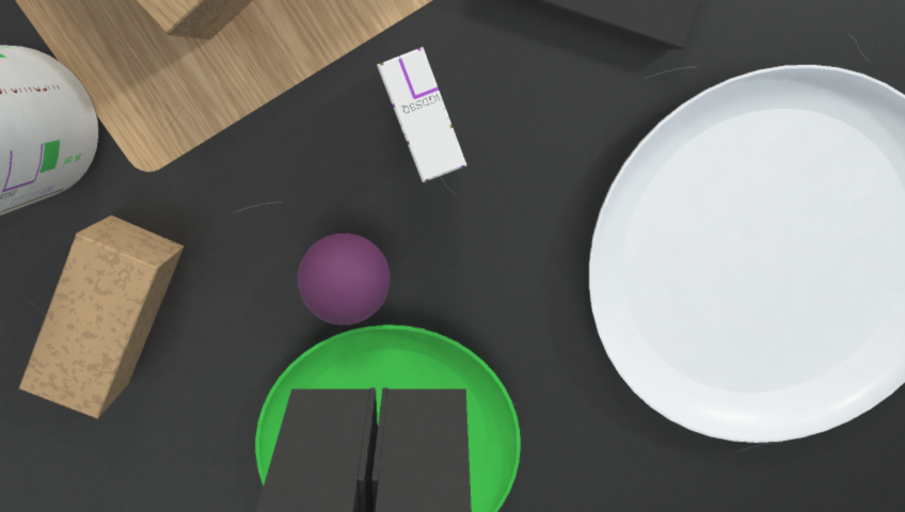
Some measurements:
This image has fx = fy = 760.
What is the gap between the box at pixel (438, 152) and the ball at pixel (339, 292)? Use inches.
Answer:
2
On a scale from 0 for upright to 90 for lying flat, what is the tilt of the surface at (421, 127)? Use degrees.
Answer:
90
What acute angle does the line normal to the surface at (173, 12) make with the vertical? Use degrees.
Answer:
0
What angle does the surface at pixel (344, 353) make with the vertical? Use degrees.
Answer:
67
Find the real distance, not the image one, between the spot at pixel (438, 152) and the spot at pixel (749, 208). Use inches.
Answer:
8
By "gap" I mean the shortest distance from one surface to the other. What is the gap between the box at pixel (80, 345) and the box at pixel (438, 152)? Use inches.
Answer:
5
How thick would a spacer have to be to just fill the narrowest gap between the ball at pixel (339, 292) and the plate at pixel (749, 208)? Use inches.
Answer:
4
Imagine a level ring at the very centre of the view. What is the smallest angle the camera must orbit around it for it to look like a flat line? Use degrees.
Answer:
75
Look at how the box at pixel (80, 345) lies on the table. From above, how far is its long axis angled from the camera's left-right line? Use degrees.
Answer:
65
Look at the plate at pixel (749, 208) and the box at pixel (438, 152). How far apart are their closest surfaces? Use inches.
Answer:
3
